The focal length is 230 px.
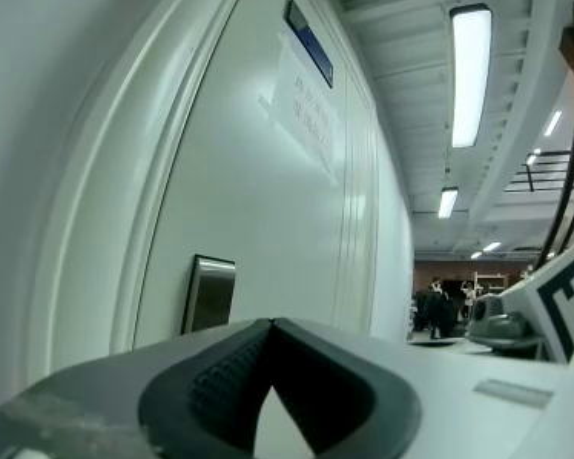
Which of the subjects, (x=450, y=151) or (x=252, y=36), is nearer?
(x=252, y=36)

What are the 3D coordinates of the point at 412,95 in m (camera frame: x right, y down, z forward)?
(0.924, -0.924, 1.412)

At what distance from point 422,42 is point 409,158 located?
1.256 meters

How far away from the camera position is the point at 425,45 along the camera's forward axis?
101.3cm

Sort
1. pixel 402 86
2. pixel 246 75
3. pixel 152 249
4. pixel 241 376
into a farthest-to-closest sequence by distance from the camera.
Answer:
1. pixel 402 86
2. pixel 246 75
3. pixel 152 249
4. pixel 241 376

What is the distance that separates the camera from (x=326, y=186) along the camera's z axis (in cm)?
60.0

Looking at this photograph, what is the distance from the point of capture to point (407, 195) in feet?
8.789

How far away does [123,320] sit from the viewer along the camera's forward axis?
197mm

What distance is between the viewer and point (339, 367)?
7.2 centimetres

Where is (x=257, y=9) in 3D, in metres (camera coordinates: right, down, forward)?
(-0.050, -0.447, 0.348)

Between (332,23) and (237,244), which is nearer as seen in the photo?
(237,244)

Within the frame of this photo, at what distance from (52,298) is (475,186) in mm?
3161

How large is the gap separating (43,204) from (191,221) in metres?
0.161

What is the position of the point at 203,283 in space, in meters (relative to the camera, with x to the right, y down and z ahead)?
(-0.103, 0.069, 0.279)

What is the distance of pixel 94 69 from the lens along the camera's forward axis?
0.478 ft

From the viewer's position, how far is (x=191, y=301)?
0.267 metres

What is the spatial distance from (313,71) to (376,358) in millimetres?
674

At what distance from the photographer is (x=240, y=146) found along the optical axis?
0.334 metres

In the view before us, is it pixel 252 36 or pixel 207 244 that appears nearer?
pixel 207 244

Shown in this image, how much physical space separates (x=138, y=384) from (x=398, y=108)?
6.556 ft

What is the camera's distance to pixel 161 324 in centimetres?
24.0

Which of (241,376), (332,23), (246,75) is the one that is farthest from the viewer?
(332,23)

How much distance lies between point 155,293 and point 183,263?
4.8 cm
